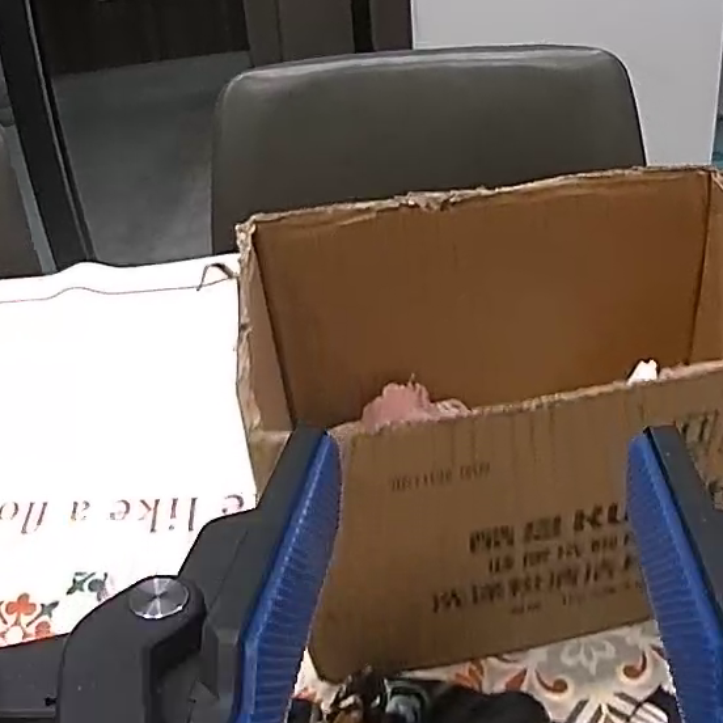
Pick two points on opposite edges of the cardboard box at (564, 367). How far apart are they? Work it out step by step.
Real size ≈ 20.2 cm
Opposite edges: (541, 183), (597, 630)
Apparent size = √((597 - 541)² + (630 - 183)²) = 450 px
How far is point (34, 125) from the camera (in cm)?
140.9
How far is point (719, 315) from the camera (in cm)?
40.3
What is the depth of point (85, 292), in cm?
56.6
